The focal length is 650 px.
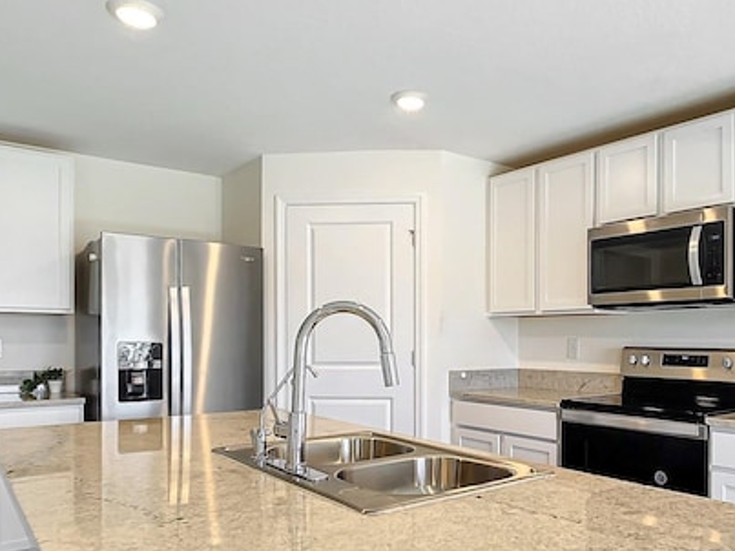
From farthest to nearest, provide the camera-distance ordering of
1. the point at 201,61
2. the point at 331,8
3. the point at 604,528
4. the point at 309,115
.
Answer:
1. the point at 309,115
2. the point at 201,61
3. the point at 331,8
4. the point at 604,528

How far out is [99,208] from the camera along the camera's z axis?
161 inches

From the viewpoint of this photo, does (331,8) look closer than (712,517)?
No

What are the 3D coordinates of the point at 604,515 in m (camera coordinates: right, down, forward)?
(0.42, 0.42, 1.07)

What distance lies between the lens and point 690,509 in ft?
3.61

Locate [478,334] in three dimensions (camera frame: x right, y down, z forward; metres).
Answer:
(0.68, 0.36, 3.83)

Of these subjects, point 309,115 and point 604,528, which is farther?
point 309,115

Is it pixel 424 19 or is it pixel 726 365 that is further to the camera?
pixel 726 365

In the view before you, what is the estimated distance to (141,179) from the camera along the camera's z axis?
4.24 metres

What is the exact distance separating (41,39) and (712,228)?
267cm

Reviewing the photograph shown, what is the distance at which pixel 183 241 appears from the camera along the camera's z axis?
141 inches

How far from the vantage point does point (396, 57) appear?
2546 millimetres

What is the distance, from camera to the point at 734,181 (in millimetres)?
2611

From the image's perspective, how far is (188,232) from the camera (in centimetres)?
440

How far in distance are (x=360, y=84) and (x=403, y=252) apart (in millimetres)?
1114

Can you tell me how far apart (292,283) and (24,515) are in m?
2.61

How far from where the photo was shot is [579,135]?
3403mm

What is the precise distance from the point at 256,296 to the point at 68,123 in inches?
49.2

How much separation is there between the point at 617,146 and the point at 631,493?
7.48 ft

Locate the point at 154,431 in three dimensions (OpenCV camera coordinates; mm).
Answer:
(-674, 502, 2099)

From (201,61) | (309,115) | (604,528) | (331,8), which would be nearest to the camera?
(604,528)

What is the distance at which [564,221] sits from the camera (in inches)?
133

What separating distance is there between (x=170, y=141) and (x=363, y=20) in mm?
1801
